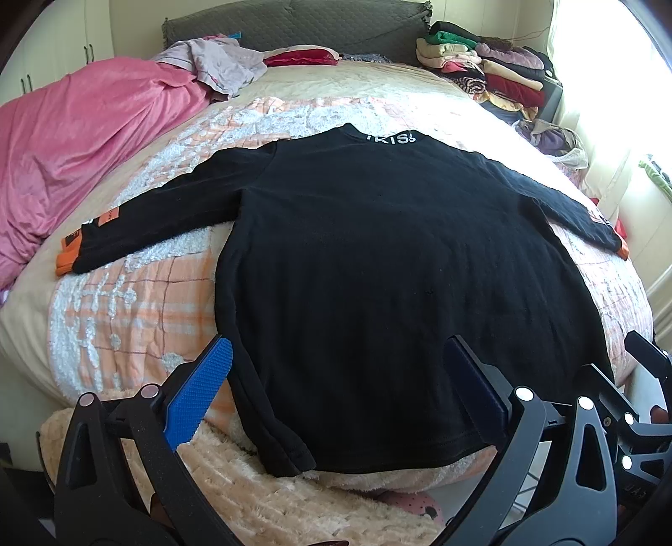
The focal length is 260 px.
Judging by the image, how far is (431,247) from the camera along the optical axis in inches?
9.48

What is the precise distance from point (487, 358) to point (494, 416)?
5.86 inches

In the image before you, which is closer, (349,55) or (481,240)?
(481,240)

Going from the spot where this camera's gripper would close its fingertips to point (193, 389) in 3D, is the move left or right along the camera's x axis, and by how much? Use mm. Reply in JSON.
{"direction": "left", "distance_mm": 49}

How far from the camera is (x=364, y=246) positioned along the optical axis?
0.24m

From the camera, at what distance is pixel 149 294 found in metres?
0.20

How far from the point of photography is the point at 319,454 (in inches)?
6.04

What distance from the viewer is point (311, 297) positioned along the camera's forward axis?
0.678 feet

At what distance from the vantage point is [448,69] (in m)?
1.17

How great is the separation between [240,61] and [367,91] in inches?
36.25

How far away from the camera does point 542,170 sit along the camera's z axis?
0.43 meters

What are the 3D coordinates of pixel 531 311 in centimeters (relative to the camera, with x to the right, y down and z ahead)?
(19.9, 4.4, 20.4)

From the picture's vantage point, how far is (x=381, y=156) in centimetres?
35.4

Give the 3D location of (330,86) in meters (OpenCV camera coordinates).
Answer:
(-0.018, -0.625, 0.737)

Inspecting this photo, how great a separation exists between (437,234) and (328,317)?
0.14m

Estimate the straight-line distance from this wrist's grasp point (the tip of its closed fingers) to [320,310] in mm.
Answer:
73

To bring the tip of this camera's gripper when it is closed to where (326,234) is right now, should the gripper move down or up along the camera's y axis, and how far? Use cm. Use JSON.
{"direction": "up", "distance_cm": 6.6}

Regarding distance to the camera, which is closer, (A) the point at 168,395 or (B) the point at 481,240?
(A) the point at 168,395

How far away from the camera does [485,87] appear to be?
1161 millimetres

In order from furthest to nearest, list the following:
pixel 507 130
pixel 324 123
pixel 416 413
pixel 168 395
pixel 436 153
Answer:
pixel 507 130 > pixel 324 123 > pixel 436 153 > pixel 416 413 > pixel 168 395

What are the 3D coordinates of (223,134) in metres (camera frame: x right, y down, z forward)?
(-0.232, -0.276, 0.448)

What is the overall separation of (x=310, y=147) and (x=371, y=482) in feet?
1.35

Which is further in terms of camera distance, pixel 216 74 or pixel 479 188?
pixel 216 74

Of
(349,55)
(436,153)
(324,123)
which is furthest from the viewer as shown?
(349,55)

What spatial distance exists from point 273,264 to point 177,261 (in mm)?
107

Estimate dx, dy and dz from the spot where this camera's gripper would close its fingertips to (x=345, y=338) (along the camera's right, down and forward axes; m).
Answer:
(0.008, 0.019, 0.062)

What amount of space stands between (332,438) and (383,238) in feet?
0.59
